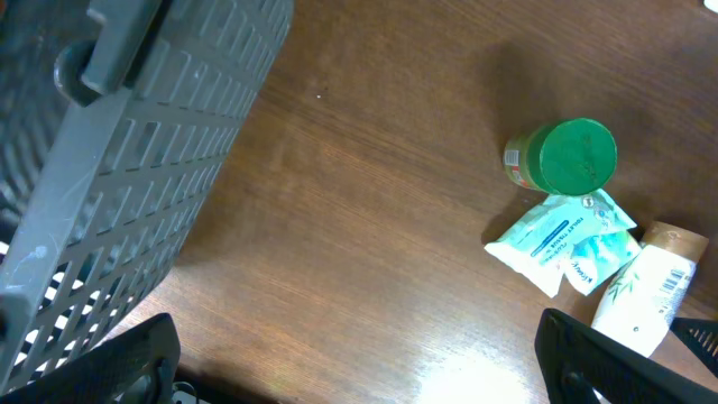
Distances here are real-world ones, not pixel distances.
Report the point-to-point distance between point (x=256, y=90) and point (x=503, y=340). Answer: 38.0 centimeters
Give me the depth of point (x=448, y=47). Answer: 37.4 centimeters
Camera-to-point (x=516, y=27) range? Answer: 37.1 centimeters
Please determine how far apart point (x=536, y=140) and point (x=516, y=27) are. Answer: 13.7 centimeters
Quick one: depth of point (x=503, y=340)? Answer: 41.4 centimeters
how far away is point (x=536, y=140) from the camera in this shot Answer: 31.7 centimeters
